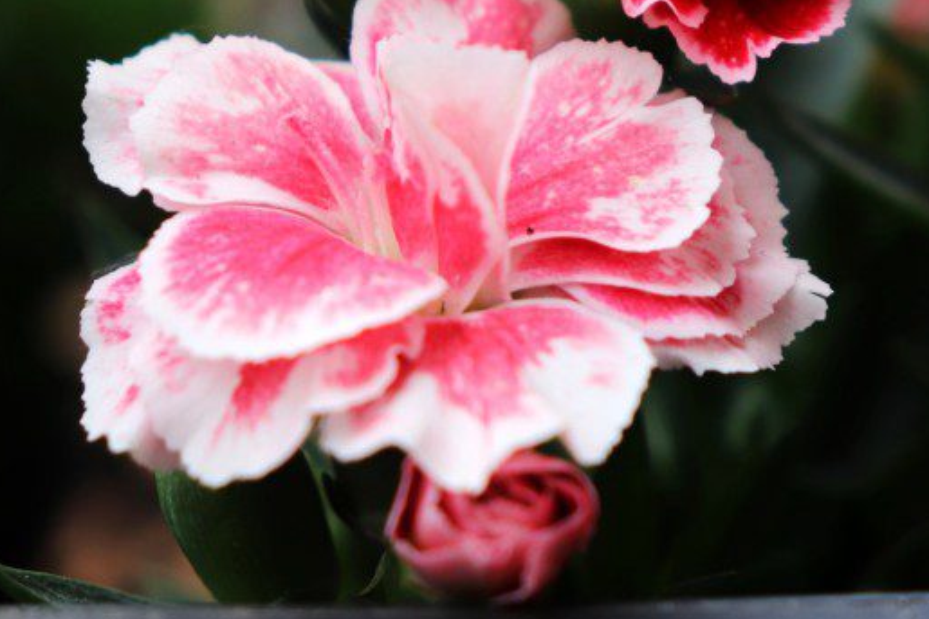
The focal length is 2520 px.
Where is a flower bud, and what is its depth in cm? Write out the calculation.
Pixel: (495, 529)
Edges: (394, 545), (596, 511)
Size in pixels = sqrt((596 - 394)^2 + (545 - 511)^2) = 205 px
Actual size ≈ 1.4 cm
Depth = focal length * actual size / size in pixels = 2520 * 1.4 / 205 = 17.2 cm
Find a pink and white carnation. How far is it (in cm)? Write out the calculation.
Pixel: (423, 239)
Edges: (96, 284), (783, 217)
Size in pixels = sqrt((783 - 96)^2 + (284 - 217)^2) = 690 px
Actual size ≈ 4.7 cm
Depth = focal length * actual size / size in pixels = 2520 * 4.7 / 690 = 17.2 cm
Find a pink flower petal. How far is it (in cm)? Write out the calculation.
Pixel: (502, 390)
Edges: (321, 439), (650, 354)
Size in pixels = sqrt((650 - 321)^2 + (439 - 354)^2) = 340 px
Actual size ≈ 2.2 cm
Depth = focal length * actual size / size in pixels = 2520 * 2.2 / 340 = 16.3 cm
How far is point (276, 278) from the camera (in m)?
0.164
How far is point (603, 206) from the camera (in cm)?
17.2
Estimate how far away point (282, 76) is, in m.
0.177
